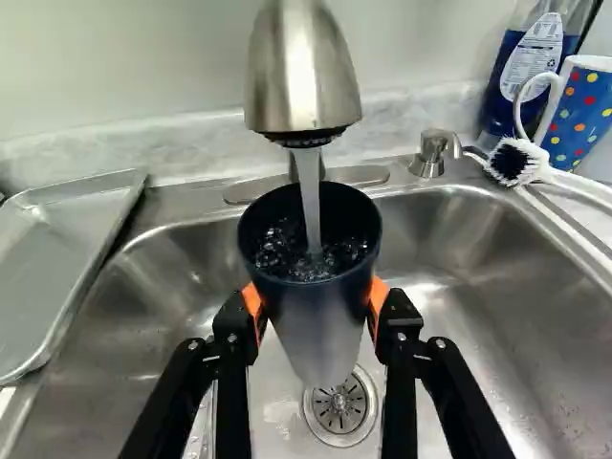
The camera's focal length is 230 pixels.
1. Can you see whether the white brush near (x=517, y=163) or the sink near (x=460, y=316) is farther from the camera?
The sink.
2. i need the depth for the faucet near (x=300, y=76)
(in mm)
Approximately 85 mm.
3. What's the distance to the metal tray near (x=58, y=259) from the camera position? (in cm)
Approximately 28.9 cm.
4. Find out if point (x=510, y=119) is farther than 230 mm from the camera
Yep.
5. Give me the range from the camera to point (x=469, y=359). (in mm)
Approximately 339 mm.
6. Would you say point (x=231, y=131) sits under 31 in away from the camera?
Yep.
